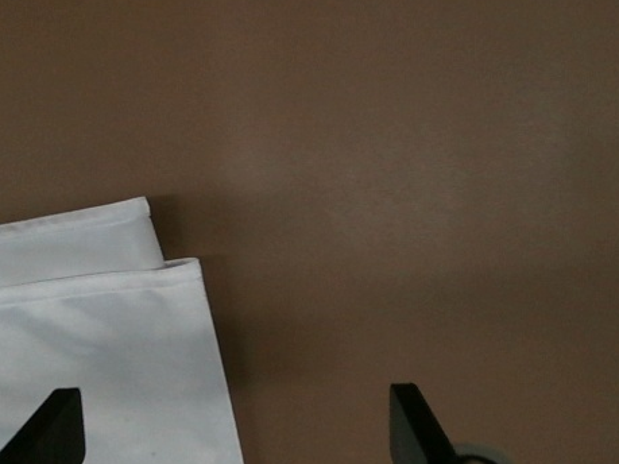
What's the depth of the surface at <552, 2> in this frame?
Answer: 11.9 inches
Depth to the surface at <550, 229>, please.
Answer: 12.1 inches
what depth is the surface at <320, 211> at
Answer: 11.7 inches
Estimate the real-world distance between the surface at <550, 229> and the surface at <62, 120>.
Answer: 11.3 inches
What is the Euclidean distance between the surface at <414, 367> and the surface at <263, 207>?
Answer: 4.9 inches
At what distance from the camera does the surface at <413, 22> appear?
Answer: 11.7 inches
